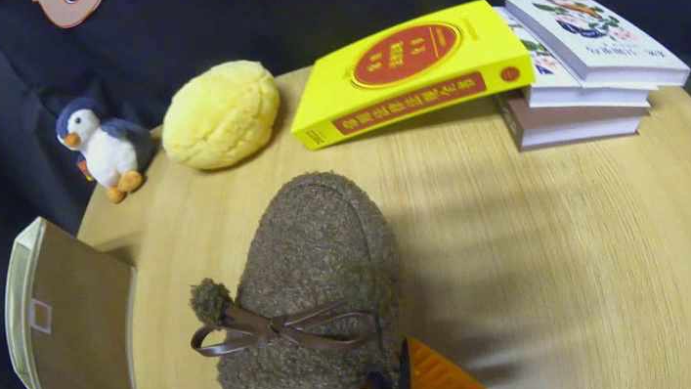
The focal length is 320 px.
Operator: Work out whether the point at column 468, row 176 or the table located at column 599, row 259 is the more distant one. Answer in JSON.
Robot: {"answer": "point at column 468, row 176"}
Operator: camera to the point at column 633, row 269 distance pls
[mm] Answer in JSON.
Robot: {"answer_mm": 169}
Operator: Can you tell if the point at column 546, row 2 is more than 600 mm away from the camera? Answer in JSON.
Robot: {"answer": false}
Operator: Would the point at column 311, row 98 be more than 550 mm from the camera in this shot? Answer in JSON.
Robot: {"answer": false}
